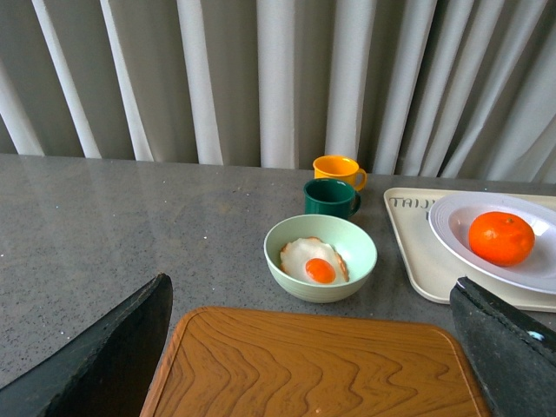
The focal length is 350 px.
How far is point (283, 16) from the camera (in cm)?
52.4
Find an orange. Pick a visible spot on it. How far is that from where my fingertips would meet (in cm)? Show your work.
Where the fingertips would meet: pixel (307, 286), depth ≈ 10.2 cm
Orange: pixel (500, 236), depth ≈ 42.1 cm
Forward = object depth − fingertip depth = 42.1 − 10.2 = 31.9 cm
Right of the fingertips ≈ 26.5 cm
Down from the fingertips ≈ 0.7 cm
Distance = √(forward² + right² + down²) = √(31.9² + 26.5² + 0.7²) = 41.5 cm
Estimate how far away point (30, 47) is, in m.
0.63
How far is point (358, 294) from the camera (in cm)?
40.7
